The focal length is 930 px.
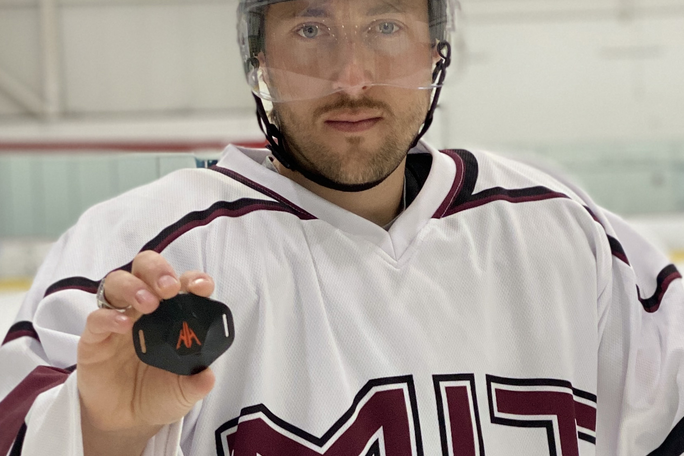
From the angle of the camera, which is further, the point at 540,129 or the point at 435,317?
the point at 540,129

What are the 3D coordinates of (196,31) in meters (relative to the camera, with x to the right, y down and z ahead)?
(-1.71, -2.34, 11.13)

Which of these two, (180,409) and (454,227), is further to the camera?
(454,227)

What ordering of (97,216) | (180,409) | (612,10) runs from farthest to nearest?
(612,10)
(97,216)
(180,409)

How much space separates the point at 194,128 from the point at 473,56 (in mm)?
3781

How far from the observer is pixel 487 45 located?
34.8 feet

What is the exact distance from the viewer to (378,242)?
106cm

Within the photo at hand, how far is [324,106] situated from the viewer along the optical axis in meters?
1.06

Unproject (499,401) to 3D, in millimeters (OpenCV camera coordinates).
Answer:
(175, 193, 1036)

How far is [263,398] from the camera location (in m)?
0.98

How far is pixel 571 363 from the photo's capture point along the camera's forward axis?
41.9 inches

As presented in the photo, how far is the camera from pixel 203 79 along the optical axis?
36.7 ft

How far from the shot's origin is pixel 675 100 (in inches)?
405

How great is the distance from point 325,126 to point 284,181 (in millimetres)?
80

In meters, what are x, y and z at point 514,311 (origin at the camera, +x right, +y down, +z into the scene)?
(0.20, 0.10, 1.07)

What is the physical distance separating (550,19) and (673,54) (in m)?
1.47

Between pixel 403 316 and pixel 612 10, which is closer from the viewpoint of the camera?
pixel 403 316

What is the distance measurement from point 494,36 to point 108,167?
29.0ft

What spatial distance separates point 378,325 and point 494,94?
9.92m

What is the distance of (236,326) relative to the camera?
3.27 feet

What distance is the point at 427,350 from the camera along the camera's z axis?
102 cm

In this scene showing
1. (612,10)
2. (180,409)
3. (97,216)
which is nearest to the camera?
(180,409)

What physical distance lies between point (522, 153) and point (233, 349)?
852 cm
